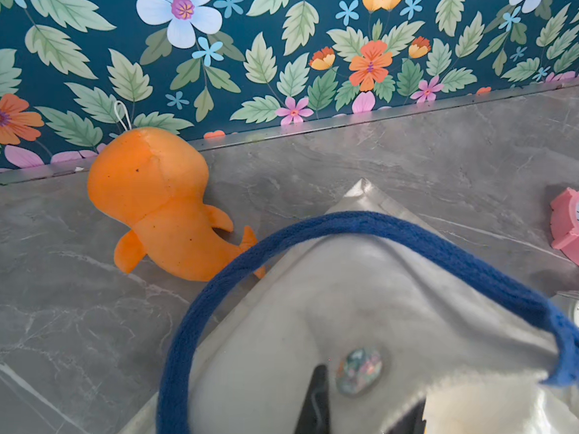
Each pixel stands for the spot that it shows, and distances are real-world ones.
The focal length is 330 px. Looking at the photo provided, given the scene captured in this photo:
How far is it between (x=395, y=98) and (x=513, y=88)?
26.7 cm

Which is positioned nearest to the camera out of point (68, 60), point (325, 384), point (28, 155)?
point (325, 384)

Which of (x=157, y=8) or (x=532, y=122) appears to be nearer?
(x=157, y=8)

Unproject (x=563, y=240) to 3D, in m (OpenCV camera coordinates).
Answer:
(0.371, 0.031, 0.400)

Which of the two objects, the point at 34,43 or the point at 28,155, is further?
the point at 28,155

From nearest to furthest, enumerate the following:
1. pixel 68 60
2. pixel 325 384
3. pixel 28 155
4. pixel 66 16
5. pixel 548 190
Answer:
pixel 325 384
pixel 66 16
pixel 68 60
pixel 548 190
pixel 28 155

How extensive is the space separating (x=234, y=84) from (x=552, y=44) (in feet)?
1.887

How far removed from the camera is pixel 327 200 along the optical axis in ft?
1.558

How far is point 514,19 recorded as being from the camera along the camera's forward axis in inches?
18.61

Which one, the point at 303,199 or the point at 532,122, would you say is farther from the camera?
the point at 532,122

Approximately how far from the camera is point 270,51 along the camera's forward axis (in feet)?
1.479

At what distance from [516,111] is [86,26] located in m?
0.664

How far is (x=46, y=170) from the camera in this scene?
0.521m

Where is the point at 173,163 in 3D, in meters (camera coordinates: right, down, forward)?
(-0.128, -0.058, 0.402)

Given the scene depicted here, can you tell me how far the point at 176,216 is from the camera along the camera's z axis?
39.6 cm

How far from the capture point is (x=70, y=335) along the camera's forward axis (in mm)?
409

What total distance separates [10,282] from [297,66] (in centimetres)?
43.0

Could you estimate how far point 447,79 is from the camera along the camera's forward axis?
21.67 inches

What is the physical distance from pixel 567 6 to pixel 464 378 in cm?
67.9

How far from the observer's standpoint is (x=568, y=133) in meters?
0.524

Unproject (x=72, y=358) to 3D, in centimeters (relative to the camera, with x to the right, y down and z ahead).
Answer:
(-22.2, 13.7, 39.8)

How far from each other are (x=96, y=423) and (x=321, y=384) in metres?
0.371

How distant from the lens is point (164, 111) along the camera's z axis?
19.68 inches
